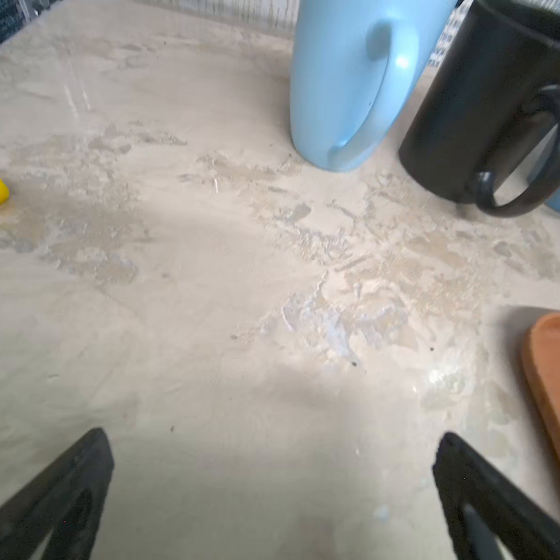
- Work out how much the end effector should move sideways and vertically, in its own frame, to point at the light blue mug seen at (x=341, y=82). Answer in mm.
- The in-plane displacement from the gripper axis to the light blue mug seen at (x=341, y=82) amounts to 35 mm to the right and 97 mm up.
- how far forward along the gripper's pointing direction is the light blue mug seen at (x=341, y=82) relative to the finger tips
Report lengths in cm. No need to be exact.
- The light blue mug seen at (x=341, y=82): 14 cm.
